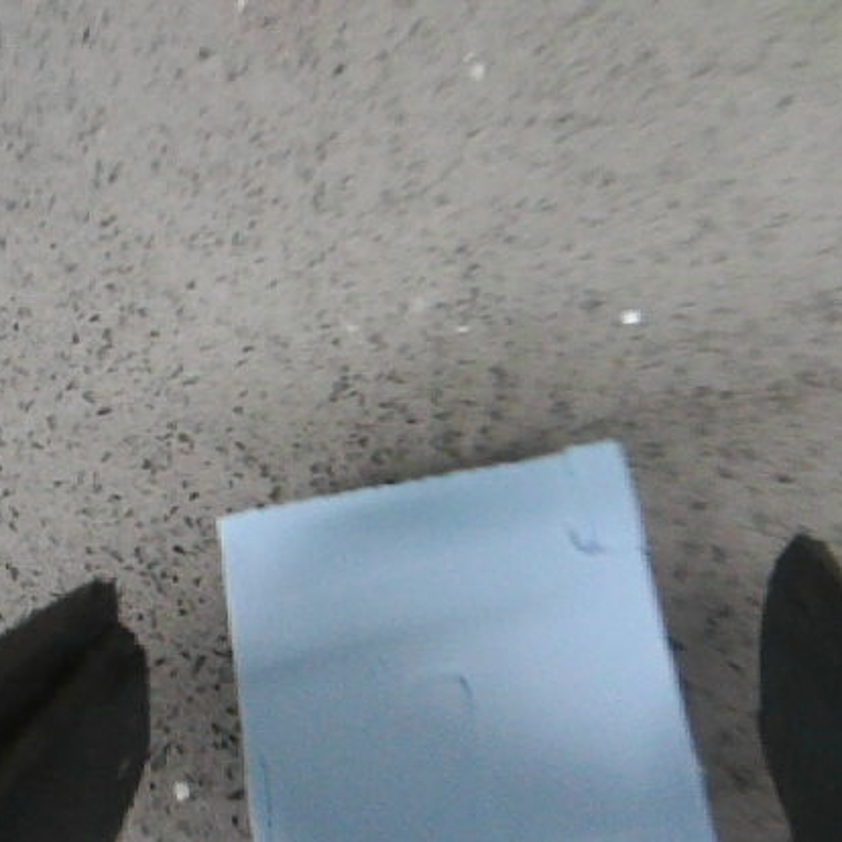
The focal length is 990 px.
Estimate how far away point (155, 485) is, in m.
0.202
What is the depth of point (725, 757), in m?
0.189
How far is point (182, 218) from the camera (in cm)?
21.8
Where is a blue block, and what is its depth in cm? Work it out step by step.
Location: (472, 771)
Edges: (246, 753), (671, 670)
Apparent size = sqrt((671 - 246)**2 + (753 - 670)**2) = 433 px
Real size ~ 5.8 cm
Distance from the camera = focal length * real size / apparent size = 990 * 5.8 / 433 = 13.3 cm
